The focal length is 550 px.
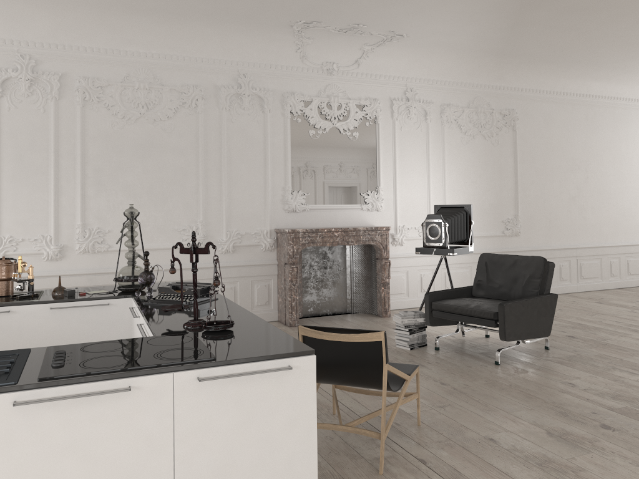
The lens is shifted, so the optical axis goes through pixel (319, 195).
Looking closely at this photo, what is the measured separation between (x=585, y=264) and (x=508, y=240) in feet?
5.67

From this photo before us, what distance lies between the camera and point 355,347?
128 inches

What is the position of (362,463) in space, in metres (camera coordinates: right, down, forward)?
(0.25, 1.55, 3.19)

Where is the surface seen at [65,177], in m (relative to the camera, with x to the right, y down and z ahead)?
(-2.98, -0.21, 6.46)

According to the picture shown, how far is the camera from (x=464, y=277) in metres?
8.60

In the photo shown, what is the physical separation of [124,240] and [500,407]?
466cm

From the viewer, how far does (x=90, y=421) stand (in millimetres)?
1943

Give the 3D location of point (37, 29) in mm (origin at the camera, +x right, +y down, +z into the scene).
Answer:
(-3243, -1905, 6335)

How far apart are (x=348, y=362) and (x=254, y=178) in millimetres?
4380

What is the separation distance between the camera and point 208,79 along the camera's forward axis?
716cm

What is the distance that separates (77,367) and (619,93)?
1053 centimetres

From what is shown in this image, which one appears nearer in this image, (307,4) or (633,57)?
(307,4)

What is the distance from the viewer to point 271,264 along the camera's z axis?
24.2 feet

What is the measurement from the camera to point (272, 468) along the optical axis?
2.19 m

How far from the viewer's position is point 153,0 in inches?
240

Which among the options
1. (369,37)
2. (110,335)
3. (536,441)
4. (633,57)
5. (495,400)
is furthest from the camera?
(633,57)

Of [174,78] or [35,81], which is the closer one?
[35,81]

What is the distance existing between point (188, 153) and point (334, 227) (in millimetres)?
2134

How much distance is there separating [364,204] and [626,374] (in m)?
4.00

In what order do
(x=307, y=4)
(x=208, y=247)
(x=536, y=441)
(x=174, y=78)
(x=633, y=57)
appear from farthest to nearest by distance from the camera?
(x=633, y=57) > (x=174, y=78) > (x=307, y=4) > (x=536, y=441) > (x=208, y=247)

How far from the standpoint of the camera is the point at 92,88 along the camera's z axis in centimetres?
657

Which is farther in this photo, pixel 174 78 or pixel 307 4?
pixel 174 78

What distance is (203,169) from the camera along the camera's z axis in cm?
708
